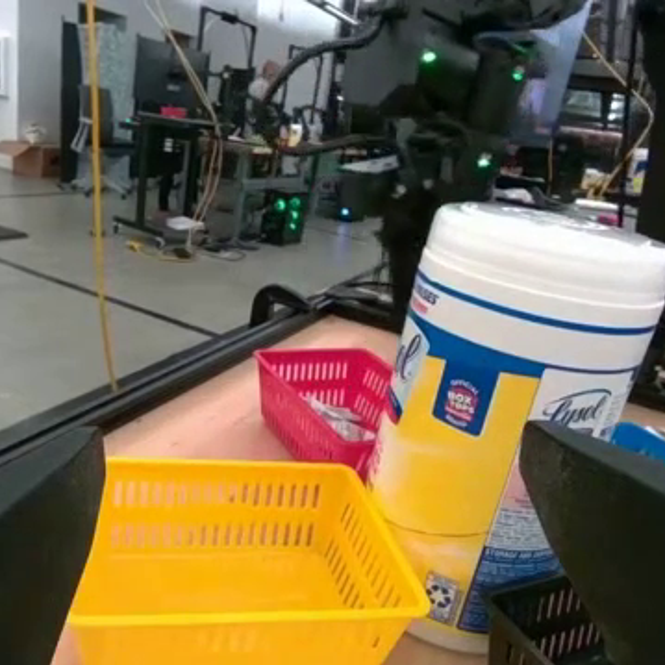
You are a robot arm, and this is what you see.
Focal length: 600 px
the yellow tray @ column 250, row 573 ahead of fingertips along the approach axis (millimeters)	172
vertical error from the tool axis to the yellow tray, wrist view (millimeters)	down: 180
